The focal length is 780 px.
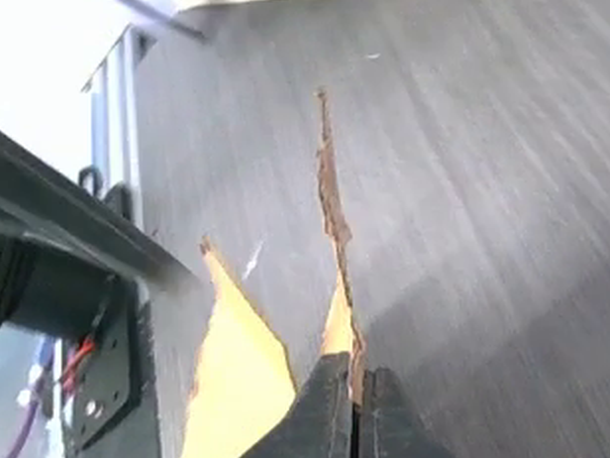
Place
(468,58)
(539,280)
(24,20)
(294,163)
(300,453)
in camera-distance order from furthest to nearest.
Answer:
(24,20) → (294,163) → (468,58) → (539,280) → (300,453)

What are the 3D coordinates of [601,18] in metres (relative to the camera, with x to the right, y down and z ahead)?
(0.113, -0.080, 0.293)

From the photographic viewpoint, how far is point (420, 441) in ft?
0.323

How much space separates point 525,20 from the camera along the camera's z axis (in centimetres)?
32.6

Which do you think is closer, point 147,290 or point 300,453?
point 300,453

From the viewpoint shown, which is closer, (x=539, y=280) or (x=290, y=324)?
(x=539, y=280)

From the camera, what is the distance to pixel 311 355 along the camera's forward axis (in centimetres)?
35.5

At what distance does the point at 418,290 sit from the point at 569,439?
0.318ft

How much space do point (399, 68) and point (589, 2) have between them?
106mm

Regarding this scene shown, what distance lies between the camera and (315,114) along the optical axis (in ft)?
1.415

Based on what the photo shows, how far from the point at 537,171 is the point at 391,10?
15.7 cm

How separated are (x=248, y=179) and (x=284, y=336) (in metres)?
0.120

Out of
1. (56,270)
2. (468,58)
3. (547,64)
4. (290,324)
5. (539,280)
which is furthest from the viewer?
(56,270)

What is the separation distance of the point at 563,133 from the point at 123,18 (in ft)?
1.829

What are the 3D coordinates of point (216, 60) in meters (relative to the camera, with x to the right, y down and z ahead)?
(-0.061, -0.117, 0.560)

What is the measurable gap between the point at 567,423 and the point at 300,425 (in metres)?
0.162

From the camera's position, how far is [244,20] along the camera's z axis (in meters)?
0.549

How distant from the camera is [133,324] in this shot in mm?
504

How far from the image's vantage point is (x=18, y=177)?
0.430ft

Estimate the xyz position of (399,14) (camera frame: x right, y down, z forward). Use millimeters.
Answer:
(49, -109, 402)

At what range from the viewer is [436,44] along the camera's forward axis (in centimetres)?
36.8

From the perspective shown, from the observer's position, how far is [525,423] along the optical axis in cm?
25.1

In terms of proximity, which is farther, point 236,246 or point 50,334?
point 50,334
